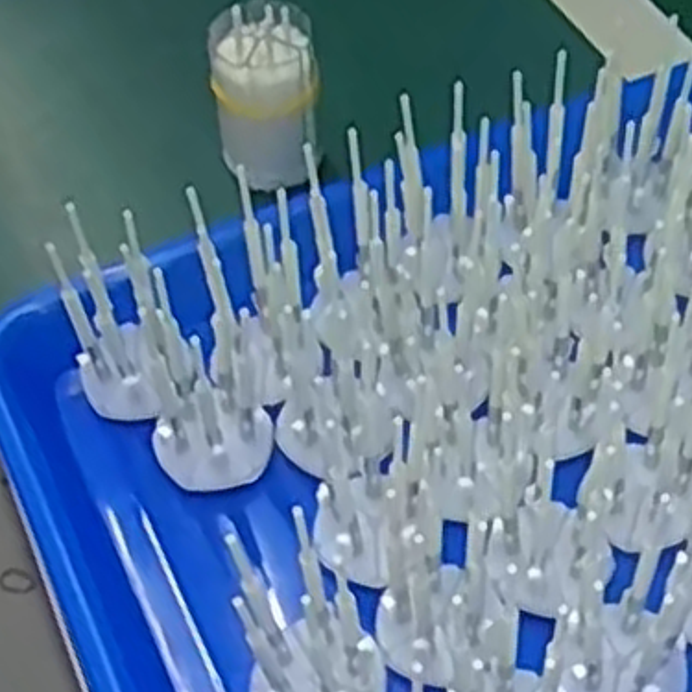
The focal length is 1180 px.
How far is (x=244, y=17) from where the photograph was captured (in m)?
0.457

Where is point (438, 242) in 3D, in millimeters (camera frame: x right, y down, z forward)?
(33, -35, 419)

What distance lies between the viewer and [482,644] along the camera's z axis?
0.334 metres

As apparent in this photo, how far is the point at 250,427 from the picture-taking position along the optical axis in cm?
39.0

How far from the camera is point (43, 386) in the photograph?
42.1cm

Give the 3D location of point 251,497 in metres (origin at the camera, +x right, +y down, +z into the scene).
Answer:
(-0.031, 0.051, 0.392)

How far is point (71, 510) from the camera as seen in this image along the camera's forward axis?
1.371 ft

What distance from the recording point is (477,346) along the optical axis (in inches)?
15.73

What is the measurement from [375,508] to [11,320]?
0.144 metres

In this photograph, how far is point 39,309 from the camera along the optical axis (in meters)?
0.421

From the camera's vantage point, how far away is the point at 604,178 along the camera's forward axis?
441mm

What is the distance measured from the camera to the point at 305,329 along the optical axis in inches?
16.44

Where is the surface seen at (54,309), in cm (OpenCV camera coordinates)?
(-10.0, -1.1, 42.0)

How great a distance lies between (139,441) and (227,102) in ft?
0.448
